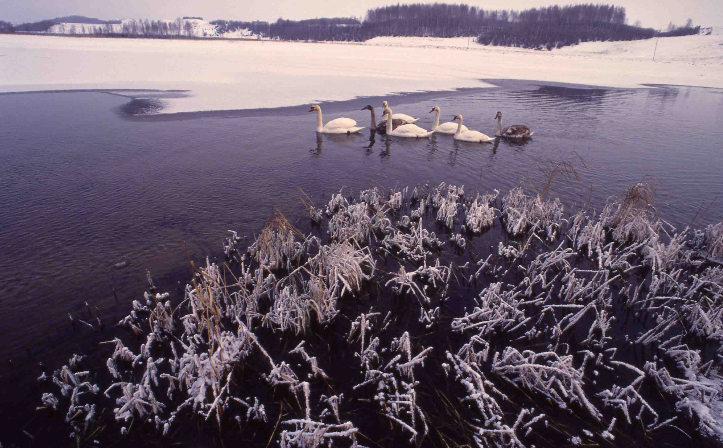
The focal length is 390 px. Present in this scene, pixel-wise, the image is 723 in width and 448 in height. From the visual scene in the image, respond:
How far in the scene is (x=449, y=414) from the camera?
11.4ft

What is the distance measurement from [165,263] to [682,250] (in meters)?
7.96

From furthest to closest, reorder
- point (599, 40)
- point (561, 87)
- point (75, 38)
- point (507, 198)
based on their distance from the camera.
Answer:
point (599, 40)
point (75, 38)
point (561, 87)
point (507, 198)

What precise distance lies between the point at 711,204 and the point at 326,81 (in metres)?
20.7

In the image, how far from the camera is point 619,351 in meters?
4.24

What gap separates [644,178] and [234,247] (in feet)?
29.7

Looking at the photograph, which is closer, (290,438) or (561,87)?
(290,438)

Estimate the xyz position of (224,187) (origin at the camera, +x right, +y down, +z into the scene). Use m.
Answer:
(-2.92, -0.77, 8.28)

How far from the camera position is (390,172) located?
9750 mm

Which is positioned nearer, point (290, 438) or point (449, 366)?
point (290, 438)

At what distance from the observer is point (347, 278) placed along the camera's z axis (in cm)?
509

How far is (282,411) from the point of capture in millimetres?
3516

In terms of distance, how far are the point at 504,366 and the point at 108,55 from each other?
1597 inches

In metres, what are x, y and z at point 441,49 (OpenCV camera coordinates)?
(12.56, -27.36, 60.81)

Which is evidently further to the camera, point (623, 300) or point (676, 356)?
point (623, 300)

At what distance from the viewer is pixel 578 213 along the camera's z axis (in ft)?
21.9

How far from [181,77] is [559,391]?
26.2m

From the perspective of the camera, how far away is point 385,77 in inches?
1080

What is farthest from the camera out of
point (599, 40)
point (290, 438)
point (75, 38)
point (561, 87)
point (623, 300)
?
point (599, 40)

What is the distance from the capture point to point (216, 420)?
342cm

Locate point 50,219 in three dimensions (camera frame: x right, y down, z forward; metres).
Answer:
(-5.32, -0.08, 6.65)

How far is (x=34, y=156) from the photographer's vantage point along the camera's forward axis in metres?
9.61

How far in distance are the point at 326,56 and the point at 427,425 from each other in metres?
43.8
